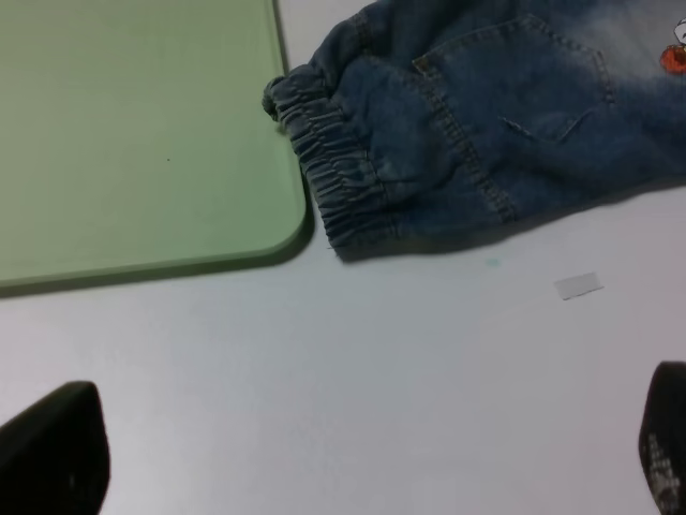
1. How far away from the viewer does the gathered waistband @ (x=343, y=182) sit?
396 millimetres
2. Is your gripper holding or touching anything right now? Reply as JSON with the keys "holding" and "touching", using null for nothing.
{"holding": null, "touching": null}
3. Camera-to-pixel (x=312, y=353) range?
375 millimetres
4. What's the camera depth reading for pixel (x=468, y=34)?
484 millimetres
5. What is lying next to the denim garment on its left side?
A flat green tray-like object with a rounded corner is next to it on the left.
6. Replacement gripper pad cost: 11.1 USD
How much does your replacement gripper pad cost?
11.1 USD
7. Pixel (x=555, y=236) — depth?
423 millimetres
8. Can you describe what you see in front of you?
I see a pale, smooth surface with a flat green object at the upper left and a blue denim garment with an elastic edge at the upper right. A small grey rectangular patch is on the surface below the garment. Dark gripper fingers show at the lower left and right edges, with nothing between them.
